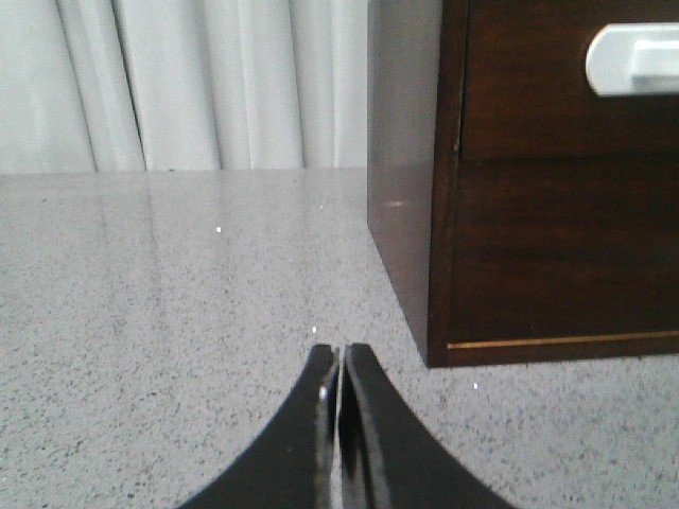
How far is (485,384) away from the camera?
281mm

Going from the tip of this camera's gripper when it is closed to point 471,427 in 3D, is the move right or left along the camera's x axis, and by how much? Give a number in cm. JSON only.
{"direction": "right", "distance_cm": 6.3}

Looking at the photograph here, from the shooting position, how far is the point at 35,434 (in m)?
0.253

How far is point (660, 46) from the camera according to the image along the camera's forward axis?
233 millimetres

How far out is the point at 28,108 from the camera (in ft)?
2.345

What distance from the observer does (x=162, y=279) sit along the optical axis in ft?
1.358

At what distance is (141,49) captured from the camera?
2.271 ft

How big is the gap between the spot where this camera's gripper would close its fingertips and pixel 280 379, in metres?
0.182

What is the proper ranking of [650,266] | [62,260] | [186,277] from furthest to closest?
[62,260], [186,277], [650,266]

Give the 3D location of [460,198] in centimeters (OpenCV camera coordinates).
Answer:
(6.0, -1.7, 26.2)

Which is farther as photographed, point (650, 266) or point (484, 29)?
point (650, 266)

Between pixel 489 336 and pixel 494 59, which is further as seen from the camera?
pixel 489 336

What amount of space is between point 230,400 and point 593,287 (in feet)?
0.664

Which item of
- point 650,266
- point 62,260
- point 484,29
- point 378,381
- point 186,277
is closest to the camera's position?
point 378,381

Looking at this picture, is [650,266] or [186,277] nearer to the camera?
[650,266]

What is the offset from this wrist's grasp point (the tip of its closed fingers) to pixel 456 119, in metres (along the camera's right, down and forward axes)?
(0.055, -0.087, 0.130)

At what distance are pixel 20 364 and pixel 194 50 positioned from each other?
0.502m

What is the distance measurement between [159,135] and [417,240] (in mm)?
549

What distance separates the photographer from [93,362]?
309mm

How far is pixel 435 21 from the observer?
242mm

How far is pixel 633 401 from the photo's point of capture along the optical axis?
0.873 ft

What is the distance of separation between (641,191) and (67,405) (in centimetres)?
31.3

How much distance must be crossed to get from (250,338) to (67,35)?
0.570 m

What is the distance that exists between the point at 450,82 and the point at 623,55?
79 millimetres

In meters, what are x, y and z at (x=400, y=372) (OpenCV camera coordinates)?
(0.034, 0.078, 0.292)

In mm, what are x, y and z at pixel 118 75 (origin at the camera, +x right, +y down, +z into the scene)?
(-297, -211, 707)

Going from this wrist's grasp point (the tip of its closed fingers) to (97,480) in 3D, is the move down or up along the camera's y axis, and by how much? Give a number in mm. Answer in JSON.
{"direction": "down", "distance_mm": 72}
